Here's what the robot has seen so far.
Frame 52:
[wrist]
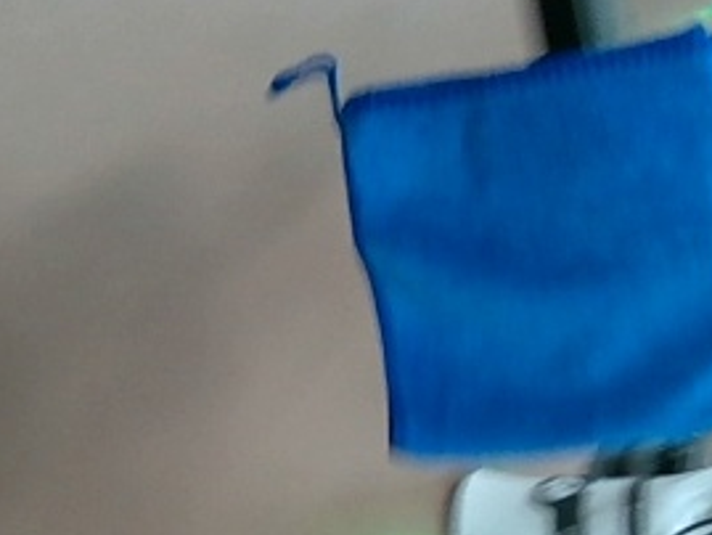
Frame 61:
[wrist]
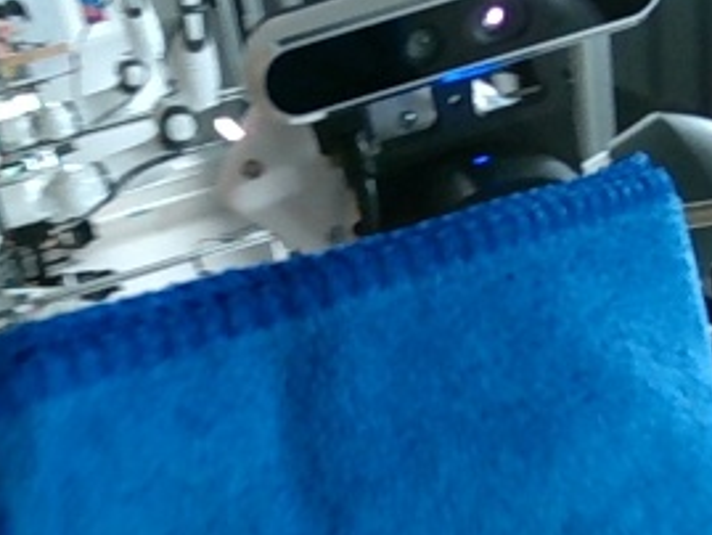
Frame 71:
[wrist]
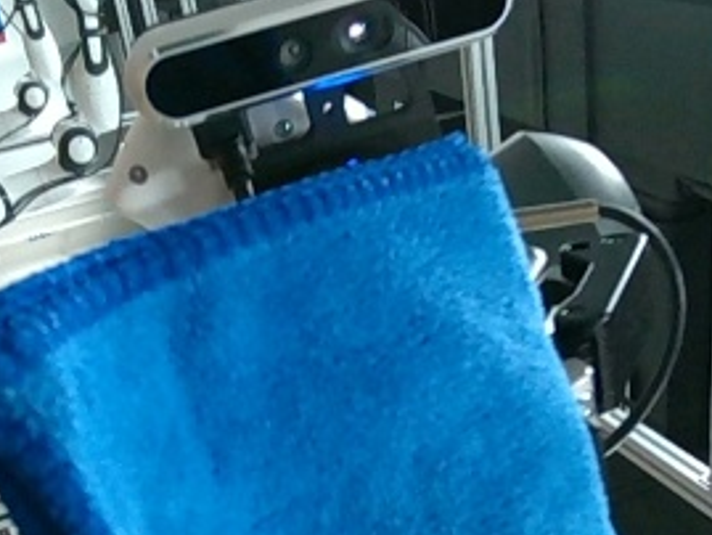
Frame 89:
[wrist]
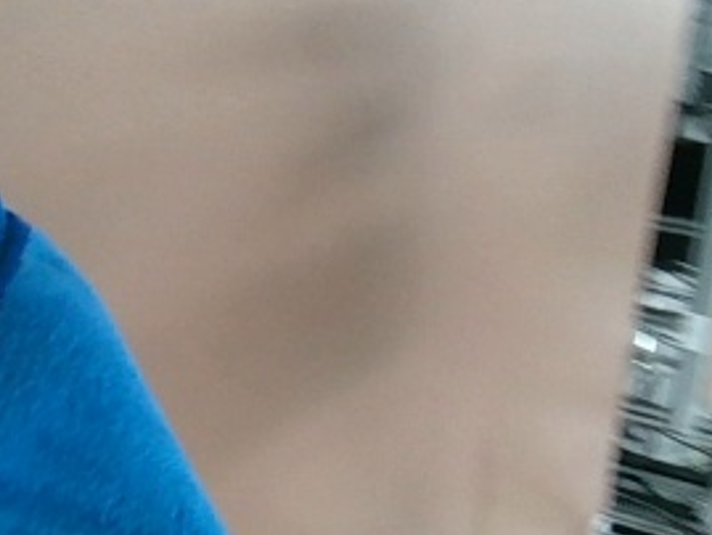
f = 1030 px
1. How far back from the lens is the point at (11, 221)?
Maybe 193 millimeters.
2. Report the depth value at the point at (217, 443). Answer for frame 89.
710 millimeters from the camera.
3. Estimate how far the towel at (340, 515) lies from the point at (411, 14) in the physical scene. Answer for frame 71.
They're about 178 millimeters apart.
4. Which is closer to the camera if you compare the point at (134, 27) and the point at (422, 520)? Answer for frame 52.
The point at (134, 27) is nearer the lens.
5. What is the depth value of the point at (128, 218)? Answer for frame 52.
It's about 702 millimeters away.
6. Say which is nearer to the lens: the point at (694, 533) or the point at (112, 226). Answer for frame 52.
Going with the point at (112, 226).
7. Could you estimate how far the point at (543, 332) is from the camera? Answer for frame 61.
162 millimeters or so.
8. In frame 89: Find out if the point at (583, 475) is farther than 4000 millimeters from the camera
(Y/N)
N
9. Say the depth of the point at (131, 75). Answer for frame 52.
729 millimeters or so.
